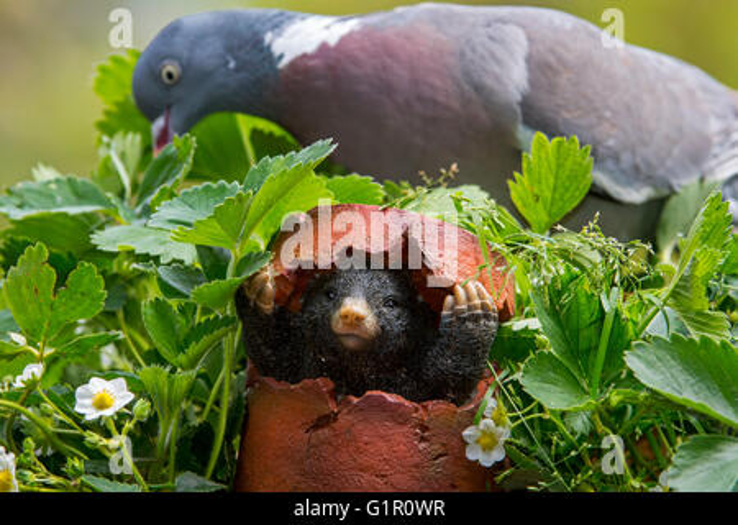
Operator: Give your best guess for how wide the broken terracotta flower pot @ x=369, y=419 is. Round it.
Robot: Somewhere near 5in.
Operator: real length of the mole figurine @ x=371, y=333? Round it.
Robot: Around 5in, longest side.
